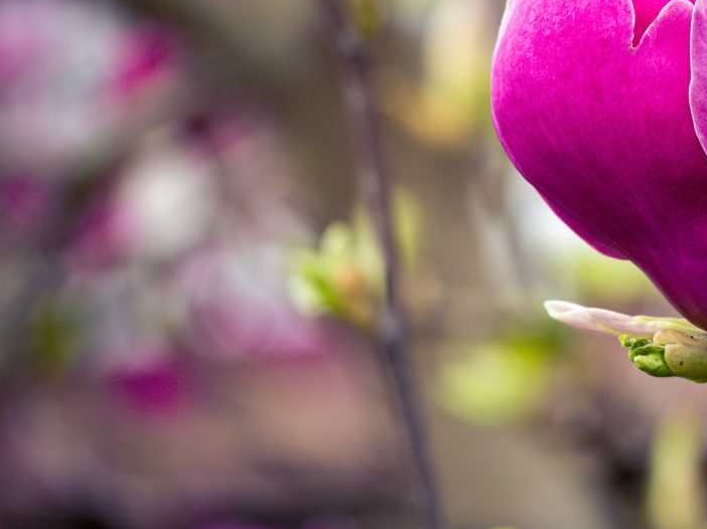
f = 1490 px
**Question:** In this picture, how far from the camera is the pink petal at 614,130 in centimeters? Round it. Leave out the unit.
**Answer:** 24

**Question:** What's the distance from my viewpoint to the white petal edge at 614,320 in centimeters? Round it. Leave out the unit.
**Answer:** 25

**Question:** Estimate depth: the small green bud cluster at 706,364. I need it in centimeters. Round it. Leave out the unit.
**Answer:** 25

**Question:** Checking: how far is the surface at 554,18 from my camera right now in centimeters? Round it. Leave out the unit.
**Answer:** 24

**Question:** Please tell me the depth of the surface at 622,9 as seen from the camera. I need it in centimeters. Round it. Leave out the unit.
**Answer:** 24

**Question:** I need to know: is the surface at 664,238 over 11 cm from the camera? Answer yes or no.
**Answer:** yes

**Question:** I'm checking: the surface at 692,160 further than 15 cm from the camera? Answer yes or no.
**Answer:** yes

